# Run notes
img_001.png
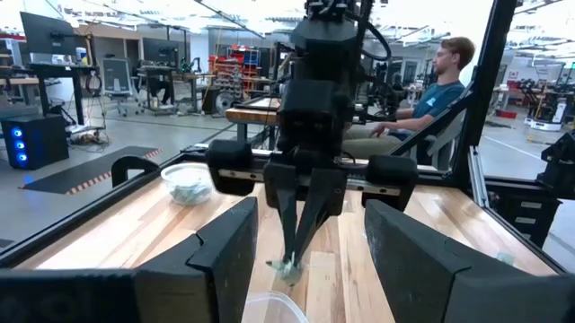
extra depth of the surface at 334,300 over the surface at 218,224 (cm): 27.0
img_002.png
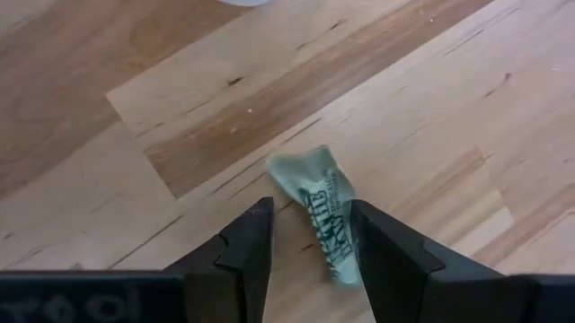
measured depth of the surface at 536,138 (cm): 12.9
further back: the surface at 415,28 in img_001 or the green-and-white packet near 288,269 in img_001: surface at 415,28 in img_001
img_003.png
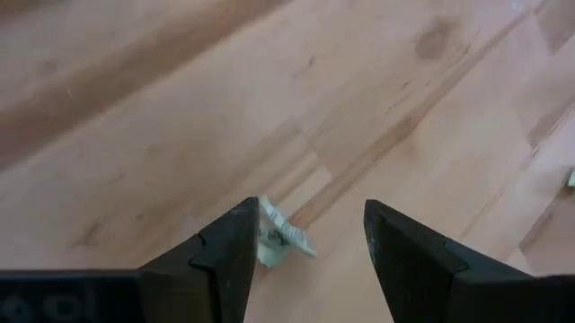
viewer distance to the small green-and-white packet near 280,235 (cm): 14.7
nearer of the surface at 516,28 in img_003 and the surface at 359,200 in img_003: surface at 359,200 in img_003
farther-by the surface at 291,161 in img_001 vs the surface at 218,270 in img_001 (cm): 20.7
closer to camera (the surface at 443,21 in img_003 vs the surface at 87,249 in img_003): surface at 87,249 in img_003
